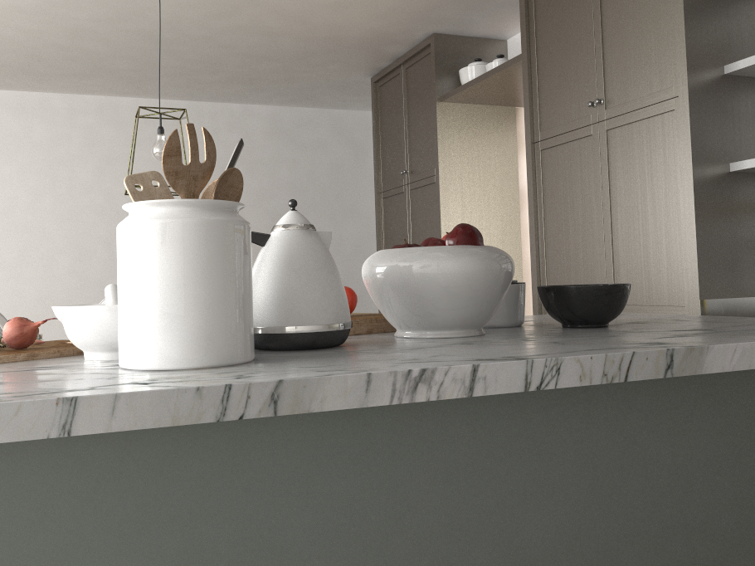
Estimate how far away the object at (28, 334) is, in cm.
114.5
